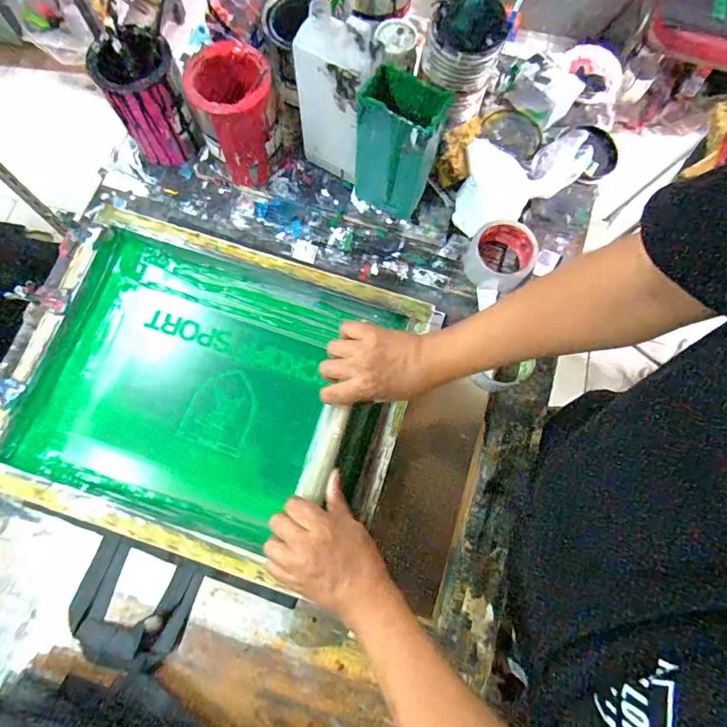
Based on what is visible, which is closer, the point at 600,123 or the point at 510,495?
the point at 510,495

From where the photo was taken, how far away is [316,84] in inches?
20.65

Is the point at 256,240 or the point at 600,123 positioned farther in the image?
the point at 600,123

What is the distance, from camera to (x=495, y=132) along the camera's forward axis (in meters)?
0.699

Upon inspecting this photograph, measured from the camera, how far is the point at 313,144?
0.630 m

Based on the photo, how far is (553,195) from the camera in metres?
0.674

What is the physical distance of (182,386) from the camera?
1.957 ft

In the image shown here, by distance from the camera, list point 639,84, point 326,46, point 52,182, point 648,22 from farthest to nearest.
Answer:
1. point 52,182
2. point 639,84
3. point 648,22
4. point 326,46

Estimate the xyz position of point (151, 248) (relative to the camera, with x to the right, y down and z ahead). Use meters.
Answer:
(-0.318, -0.172, 0.639)

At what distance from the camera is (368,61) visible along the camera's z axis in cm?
48.2

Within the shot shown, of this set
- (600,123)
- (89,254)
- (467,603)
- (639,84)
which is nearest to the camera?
(467,603)

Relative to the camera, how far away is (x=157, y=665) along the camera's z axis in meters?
0.502

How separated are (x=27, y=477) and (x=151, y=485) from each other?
145mm

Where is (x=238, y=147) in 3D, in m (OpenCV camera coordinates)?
(-0.172, -0.297, 0.589)

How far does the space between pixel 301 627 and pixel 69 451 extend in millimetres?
374

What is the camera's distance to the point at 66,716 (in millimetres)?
447

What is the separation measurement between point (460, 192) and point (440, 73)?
0.522ft

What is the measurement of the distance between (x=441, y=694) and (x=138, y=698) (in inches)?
13.68

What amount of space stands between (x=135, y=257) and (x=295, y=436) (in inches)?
14.19

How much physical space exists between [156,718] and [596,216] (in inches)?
74.51

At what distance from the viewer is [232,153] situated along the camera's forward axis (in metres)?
0.597

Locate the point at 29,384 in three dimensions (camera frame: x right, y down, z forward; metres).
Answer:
(-0.432, 0.027, 0.545)
